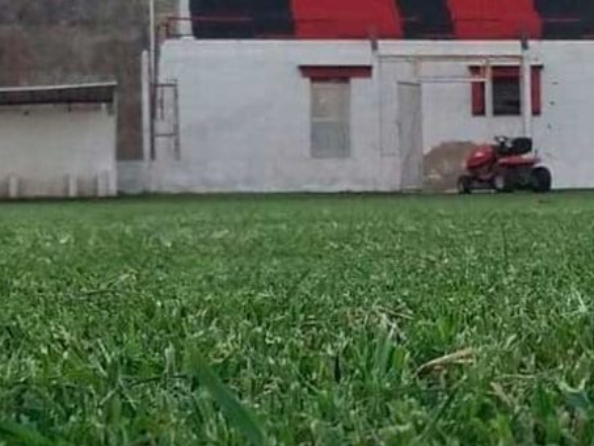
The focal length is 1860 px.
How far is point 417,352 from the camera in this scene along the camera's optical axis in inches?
106

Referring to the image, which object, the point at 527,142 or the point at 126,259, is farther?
the point at 527,142

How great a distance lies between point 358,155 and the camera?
1103 inches

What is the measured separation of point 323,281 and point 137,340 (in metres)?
1.88

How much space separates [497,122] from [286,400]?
86.4 ft

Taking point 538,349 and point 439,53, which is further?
point 439,53

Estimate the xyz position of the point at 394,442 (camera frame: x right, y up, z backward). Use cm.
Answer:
(9, -20, -173)

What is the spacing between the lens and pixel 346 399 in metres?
2.10

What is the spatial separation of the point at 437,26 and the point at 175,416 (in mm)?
29309

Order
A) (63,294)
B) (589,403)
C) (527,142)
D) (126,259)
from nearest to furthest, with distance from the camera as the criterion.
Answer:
(589,403) → (63,294) → (126,259) → (527,142)

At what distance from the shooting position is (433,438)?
1.77 m

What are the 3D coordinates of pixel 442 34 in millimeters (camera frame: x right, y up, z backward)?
(2413, 3121, -30788)

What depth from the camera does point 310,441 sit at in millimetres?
1810

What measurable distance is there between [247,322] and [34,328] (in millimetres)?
375

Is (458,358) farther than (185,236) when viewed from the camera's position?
No

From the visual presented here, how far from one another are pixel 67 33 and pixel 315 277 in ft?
98.9

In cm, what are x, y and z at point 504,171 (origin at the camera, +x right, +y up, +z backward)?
(290, 73, -2593)

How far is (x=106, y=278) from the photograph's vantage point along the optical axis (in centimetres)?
522

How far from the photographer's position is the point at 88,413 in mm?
2027

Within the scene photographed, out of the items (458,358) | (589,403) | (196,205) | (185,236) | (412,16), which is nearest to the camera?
(589,403)

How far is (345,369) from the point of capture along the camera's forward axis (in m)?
2.50

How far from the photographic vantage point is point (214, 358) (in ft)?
8.51

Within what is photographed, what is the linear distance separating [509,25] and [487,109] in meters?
3.40
